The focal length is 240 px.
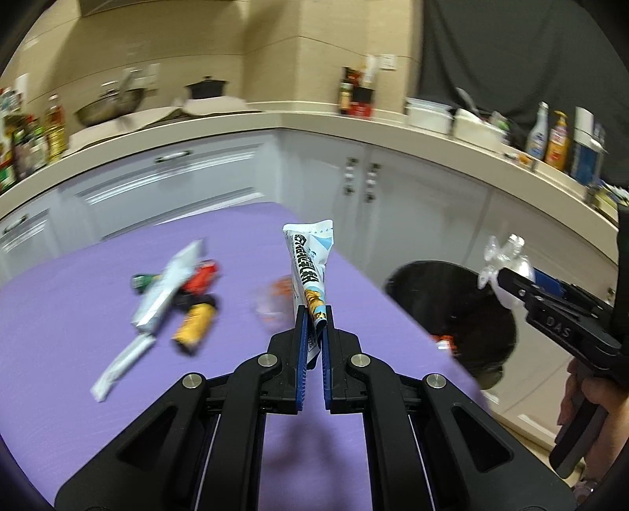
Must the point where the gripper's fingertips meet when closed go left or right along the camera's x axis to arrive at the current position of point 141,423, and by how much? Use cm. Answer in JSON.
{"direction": "left", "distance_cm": 4.7}

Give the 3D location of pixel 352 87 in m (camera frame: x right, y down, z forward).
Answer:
(0.162, -0.753, 0.904)

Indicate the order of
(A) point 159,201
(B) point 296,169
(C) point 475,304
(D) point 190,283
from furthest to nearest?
1. (B) point 296,169
2. (A) point 159,201
3. (C) point 475,304
4. (D) point 190,283

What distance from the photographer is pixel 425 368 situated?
200 mm

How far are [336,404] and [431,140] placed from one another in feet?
1.80

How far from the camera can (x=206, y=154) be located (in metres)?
0.69

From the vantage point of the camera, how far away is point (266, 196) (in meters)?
0.95

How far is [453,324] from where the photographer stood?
0.48 metres

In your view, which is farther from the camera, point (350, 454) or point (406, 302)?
point (406, 302)

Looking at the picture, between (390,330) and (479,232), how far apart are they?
405 millimetres

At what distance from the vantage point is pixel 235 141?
2.408ft

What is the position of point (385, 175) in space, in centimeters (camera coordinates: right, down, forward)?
(18.7, -21.3, 61.2)

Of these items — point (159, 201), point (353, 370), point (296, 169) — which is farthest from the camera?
point (296, 169)

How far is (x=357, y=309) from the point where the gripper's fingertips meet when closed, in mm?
144

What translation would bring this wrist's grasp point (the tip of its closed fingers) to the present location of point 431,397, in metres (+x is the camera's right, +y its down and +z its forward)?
(0.034, 0.008, -0.073)

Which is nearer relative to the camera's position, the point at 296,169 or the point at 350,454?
the point at 350,454

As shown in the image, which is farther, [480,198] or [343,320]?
[480,198]

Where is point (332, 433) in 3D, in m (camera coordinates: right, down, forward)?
(0.013, 0.139, 0.151)

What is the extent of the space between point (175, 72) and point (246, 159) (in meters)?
0.73

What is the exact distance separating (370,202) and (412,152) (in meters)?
0.21

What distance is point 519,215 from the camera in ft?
1.25

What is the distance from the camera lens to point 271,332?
0.23m

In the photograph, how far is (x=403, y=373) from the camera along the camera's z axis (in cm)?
19.7

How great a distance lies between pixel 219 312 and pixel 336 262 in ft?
0.55

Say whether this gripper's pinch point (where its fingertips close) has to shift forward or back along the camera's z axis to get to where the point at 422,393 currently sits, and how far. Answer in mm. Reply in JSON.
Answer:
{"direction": "back", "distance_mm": 67}

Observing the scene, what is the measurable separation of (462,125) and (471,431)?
80.7cm

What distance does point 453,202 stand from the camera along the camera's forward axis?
50.2cm
